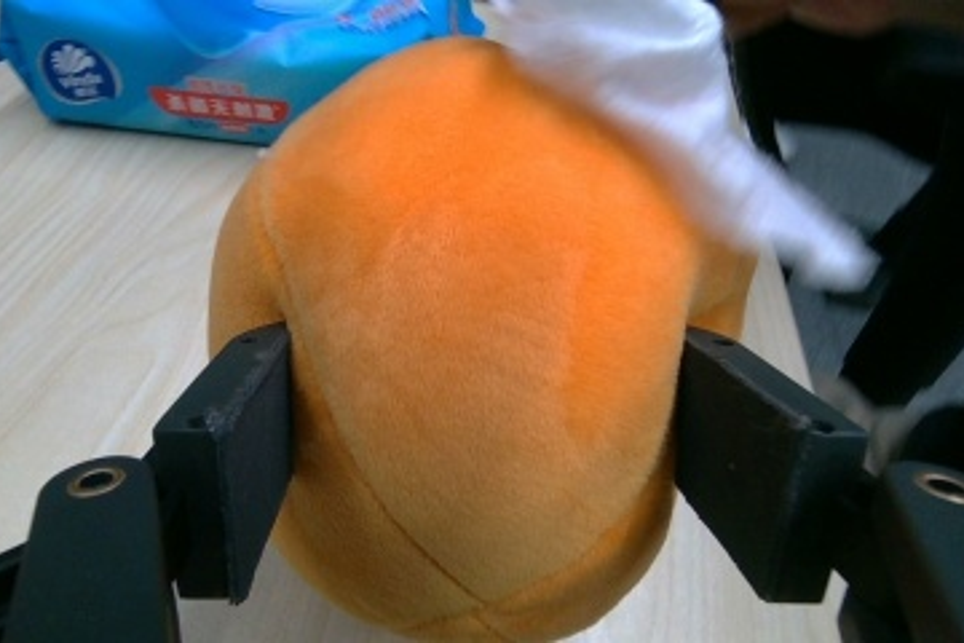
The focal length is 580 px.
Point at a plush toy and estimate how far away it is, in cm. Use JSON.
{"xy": [475, 309], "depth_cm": 7.6}
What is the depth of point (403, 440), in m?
0.076
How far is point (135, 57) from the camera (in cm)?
24.5
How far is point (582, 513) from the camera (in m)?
0.077
